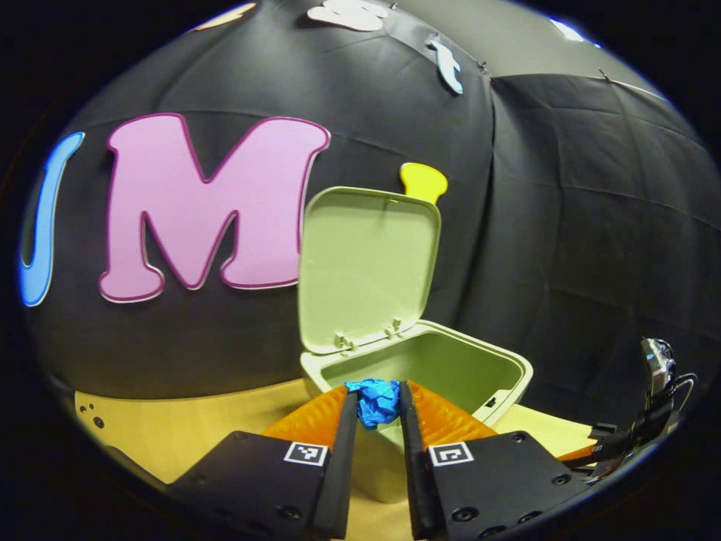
What's the depth to the surface at (464, 384)?
Options: 10.3 inches | 24.0 inches | 15.7 inches | 36.5 inches
10.3 inches
What's the depth to the surface at (458, 267)?
Options: 49.8 inches | 29.1 inches
29.1 inches
What's the depth to the surface at (314, 357)?
Options: 9.1 inches | 5.2 inches | 15.8 inches
9.1 inches
What's the depth to the surface at (242, 142)?
Options: 10.9 inches | 16.9 inches
10.9 inches
What's the depth to the surface at (174, 240)?
Options: 10.1 inches | 6.9 inches
10.1 inches
What's the depth to the surface at (496, 222)?
Options: 104.0 inches | 16.3 inches | 56.1 inches | 30.3 inches
30.3 inches
